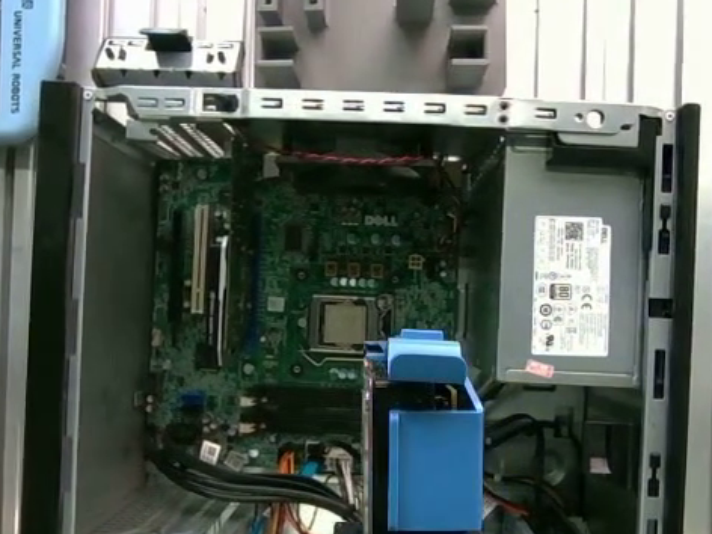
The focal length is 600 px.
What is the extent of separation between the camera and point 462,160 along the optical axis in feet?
1.478

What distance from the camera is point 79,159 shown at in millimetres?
339

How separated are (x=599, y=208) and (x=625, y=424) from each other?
121 millimetres

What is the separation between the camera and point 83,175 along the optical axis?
338 millimetres

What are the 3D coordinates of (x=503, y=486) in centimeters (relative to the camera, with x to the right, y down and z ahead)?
(11.5, 17.2, 45.2)

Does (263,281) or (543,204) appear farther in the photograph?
(263,281)

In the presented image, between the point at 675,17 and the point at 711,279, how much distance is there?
0.725ft

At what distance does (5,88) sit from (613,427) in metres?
0.500

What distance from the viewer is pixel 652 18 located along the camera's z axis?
502 millimetres

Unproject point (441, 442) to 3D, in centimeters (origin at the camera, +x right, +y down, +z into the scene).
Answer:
(1.8, 3.6, 12.0)

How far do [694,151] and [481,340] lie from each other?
16.6cm

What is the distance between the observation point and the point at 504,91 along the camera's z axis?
496 millimetres

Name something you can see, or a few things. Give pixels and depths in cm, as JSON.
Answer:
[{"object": "power supply", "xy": [572, 290], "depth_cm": 32.7}, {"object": "motherboard", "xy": [323, 282], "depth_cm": 47.7}]

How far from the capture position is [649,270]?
1.045 feet

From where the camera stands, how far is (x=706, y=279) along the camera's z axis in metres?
0.479

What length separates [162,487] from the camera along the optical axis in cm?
46.9

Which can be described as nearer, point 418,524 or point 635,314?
point 418,524

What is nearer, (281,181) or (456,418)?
(456,418)
